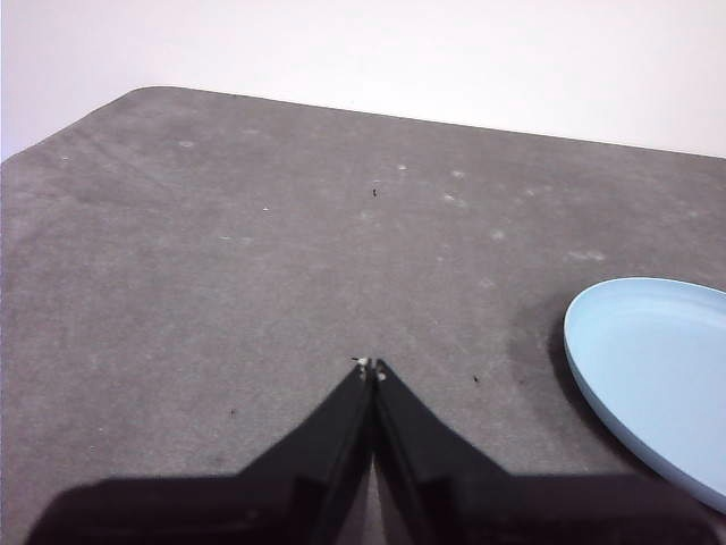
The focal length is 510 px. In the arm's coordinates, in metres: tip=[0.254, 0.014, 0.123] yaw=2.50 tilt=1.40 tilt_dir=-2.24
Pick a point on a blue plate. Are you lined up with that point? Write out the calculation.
Blue plate: pixel (658, 363)
Going straight down, the gripper lands: below the image
Offset right in the image ~ 0.201 m
Offset up in the image ~ 0.159 m
Image right, in the arm's axes = (cos(yaw), sin(yaw)) = (cos(2.50), sin(2.50)) = (-0.801, 0.598)
Image up, in the arm's axes = (-sin(yaw), cos(yaw)) = (-0.598, -0.801)
Move = offset right * image right + offset up * image up = 0.201 * (-0.801, 0.598) + 0.159 * (-0.598, -0.801) = (-0.256, -0.007) m
Goal = tip + move = (0.254, 0.014) + (-0.256, -0.007) = (-0.002, 0.007) m
Distance to move = sqrt((-0.256)**2 + (-0.007)**2) = 0.256 m
Lined up (within 0.02 m)? 0.256 >= 0.02, so no
